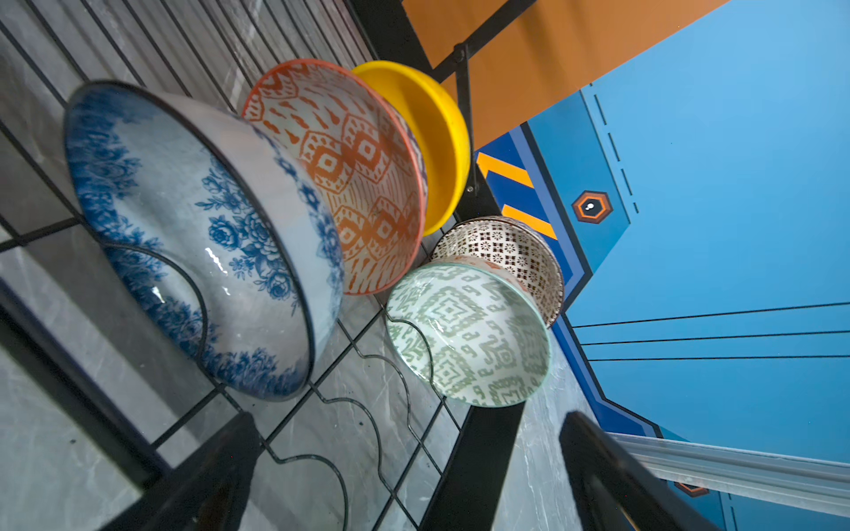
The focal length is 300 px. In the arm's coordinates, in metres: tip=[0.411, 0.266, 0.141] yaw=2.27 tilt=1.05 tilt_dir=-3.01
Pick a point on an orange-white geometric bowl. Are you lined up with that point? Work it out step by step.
Orange-white geometric bowl: at (350, 175)
Where the gripper would land if it went straight down: (272, 403)
Error right in the image ≈ 0.016 m
Error up in the image ≈ 0.134 m
Image right, in the arm's axes = (cos(yaw), sin(yaw)) = (cos(2.27), sin(2.27)) = (-0.644, 0.765)
Image up, in the arm's axes = (-sin(yaw), cos(yaw)) = (-0.765, -0.644)
Move = error right * image right + error up * image up = 0.016 * (-0.644, 0.765) + 0.134 * (-0.765, -0.644) = (-0.113, -0.074) m
Goal = tip + move = (0.411, 0.266) + (-0.113, -0.074) = (0.298, 0.192) m
Length of the move = sqrt((-0.113)^2 + (-0.074)^2) = 0.135 m
Lined up (within 0.02 m)? 0.135 >= 0.02, so no
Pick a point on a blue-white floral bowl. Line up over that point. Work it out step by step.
Blue-white floral bowl: at (197, 239)
Where the gripper would land if it went straight down: (272, 403)
Error right in the image ≈ -0.056 m
Error up in the image ≈ 0.077 m
Image right, in the arm's axes = (cos(yaw), sin(yaw)) = (cos(2.27), sin(2.27)) = (-0.644, 0.765)
Image up, in the arm's axes = (-sin(yaw), cos(yaw)) = (-0.765, -0.644)
Move = error right * image right + error up * image up = -0.056 * (-0.644, 0.765) + 0.077 * (-0.765, -0.644) = (-0.023, -0.092) m
Goal = tip + move = (0.411, 0.266) + (-0.023, -0.092) = (0.388, 0.174) m
Length of the move = sqrt((-0.023)^2 + (-0.092)^2) = 0.095 m
Lined up before the move (within 0.02 m)? 0.095 >= 0.02, so no
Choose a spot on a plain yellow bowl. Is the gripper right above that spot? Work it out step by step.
Plain yellow bowl: at (442, 133)
Where the gripper would land if it went straight down: (272, 403)
Error right in the image ≈ 0.040 m
Error up in the image ≈ 0.142 m
Image right, in the arm's axes = (cos(yaw), sin(yaw)) = (cos(2.27), sin(2.27)) = (-0.644, 0.765)
Image up, in the arm's axes = (-sin(yaw), cos(yaw)) = (-0.765, -0.644)
Move = error right * image right + error up * image up = 0.040 * (-0.644, 0.765) + 0.142 * (-0.765, -0.644) = (-0.134, -0.061) m
Goal = tip + move = (0.411, 0.266) + (-0.134, -0.061) = (0.277, 0.205) m
Length of the move = sqrt((-0.134)^2 + (-0.061)^2) = 0.147 m
Lined up (within 0.02 m)? 0.147 >= 0.02, so no
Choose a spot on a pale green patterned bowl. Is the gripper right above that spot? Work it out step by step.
Pale green patterned bowl: at (464, 331)
Where the gripper would land if it went straight down: (272, 403)
Error right in the image ≈ 0.144 m
Error up in the image ≈ 0.047 m
Image right, in the arm's axes = (cos(yaw), sin(yaw)) = (cos(2.27), sin(2.27)) = (-0.644, 0.765)
Image up, in the arm's axes = (-sin(yaw), cos(yaw)) = (-0.765, -0.644)
Move = error right * image right + error up * image up = 0.144 * (-0.644, 0.765) + 0.047 * (-0.765, -0.644) = (-0.129, 0.080) m
Goal = tip + move = (0.411, 0.266) + (-0.129, 0.080) = (0.282, 0.346) m
Length of the move = sqrt((-0.129)^2 + 0.080^2) = 0.152 m
Lined up (within 0.02 m)? 0.152 >= 0.02, so no
